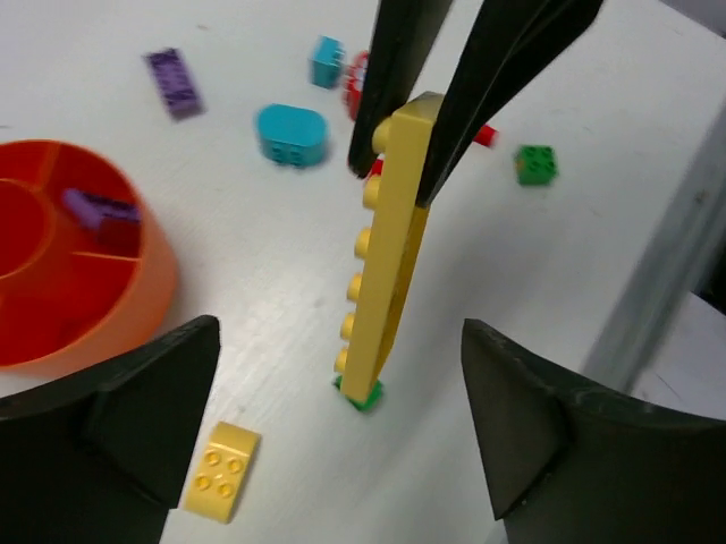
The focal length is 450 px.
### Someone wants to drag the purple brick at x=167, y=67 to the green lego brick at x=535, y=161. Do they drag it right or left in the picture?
right

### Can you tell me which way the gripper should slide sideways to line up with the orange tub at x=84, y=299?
left

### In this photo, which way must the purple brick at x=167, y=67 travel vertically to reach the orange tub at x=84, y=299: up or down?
down

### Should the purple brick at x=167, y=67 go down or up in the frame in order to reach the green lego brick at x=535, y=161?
down

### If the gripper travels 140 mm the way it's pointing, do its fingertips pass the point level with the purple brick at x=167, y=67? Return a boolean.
false

